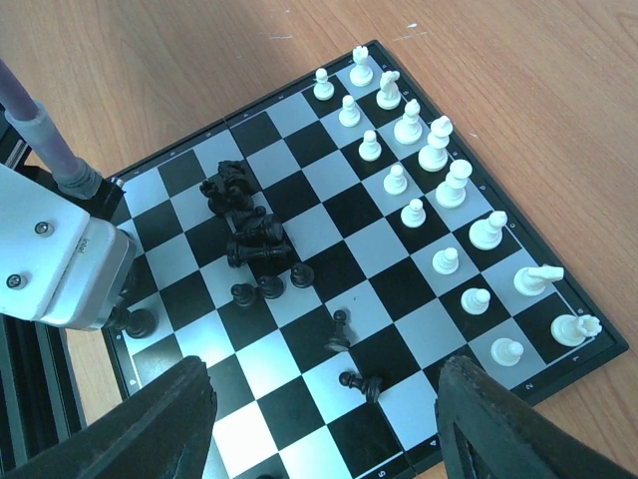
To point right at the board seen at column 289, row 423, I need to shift 0.02 m left and 0.12 m down.
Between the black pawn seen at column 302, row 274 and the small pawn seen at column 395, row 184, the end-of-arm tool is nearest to the black pawn.
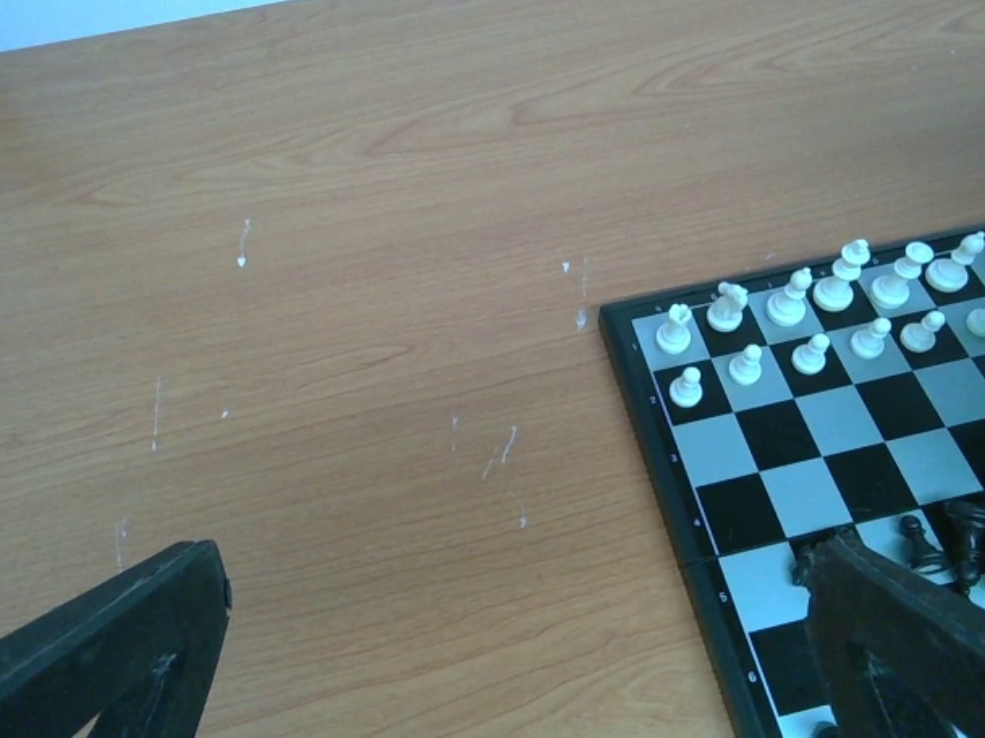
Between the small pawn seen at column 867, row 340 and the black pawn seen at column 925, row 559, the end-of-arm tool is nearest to the black pawn.
